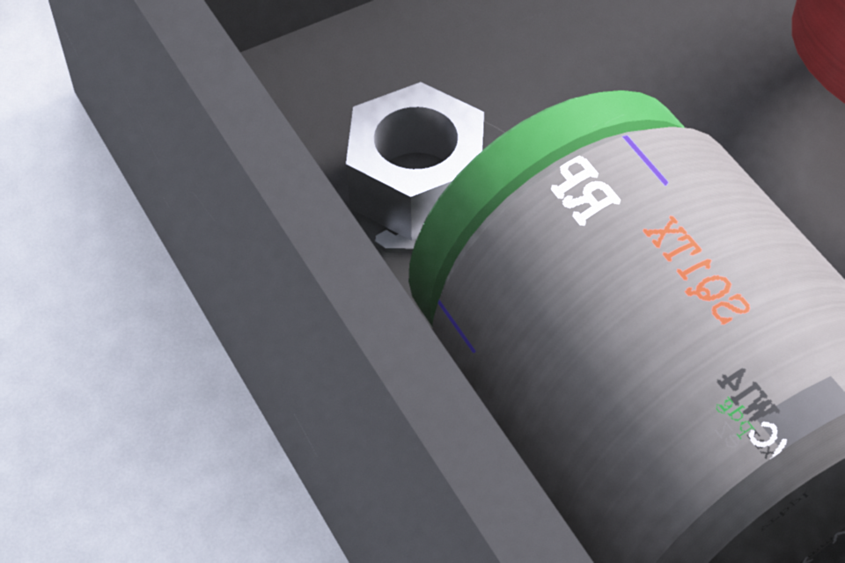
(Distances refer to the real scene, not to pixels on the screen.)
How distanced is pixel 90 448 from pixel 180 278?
2.35 inches

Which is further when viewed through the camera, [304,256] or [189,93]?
[189,93]

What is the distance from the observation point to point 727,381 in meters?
0.295

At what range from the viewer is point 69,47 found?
43.7 centimetres

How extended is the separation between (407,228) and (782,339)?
14.7 cm

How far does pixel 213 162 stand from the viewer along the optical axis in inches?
12.40

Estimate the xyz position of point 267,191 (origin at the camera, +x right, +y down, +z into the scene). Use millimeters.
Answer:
(-31, -18, 287)

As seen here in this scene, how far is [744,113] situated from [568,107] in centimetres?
13.2

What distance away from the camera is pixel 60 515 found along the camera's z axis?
379mm

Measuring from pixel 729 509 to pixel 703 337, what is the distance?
0.119 ft

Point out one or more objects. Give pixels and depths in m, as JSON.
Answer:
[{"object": "nut", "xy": [402, 134], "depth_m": 0.437}]

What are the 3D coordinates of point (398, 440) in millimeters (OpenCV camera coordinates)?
(-4, 29, 268)

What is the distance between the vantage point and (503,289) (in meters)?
0.327

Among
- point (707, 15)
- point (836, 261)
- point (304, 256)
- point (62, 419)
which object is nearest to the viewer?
point (304, 256)

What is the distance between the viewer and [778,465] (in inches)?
11.27

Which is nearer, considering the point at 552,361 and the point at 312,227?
the point at 312,227

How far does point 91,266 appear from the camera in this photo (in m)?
0.427

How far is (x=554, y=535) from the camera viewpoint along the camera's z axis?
24.2cm
